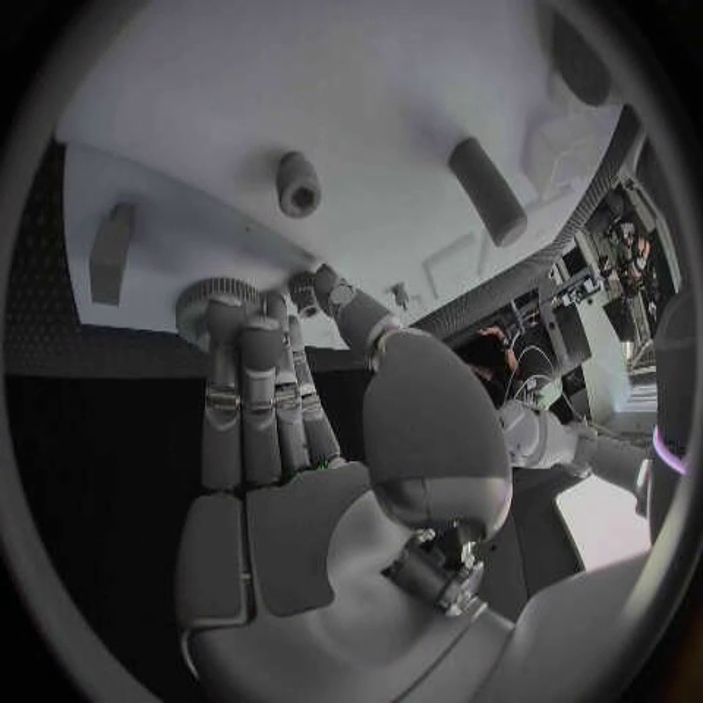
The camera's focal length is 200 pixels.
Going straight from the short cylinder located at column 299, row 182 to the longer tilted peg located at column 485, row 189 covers 67 mm.
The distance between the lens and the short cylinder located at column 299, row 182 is 47 mm.
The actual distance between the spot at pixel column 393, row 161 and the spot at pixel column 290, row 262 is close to 74 mm.
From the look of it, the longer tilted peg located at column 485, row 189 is 54 mm from the camera.
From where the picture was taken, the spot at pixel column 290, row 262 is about 113 mm away.
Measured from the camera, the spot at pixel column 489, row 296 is 382 mm away.
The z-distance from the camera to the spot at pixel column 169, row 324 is 108 mm.
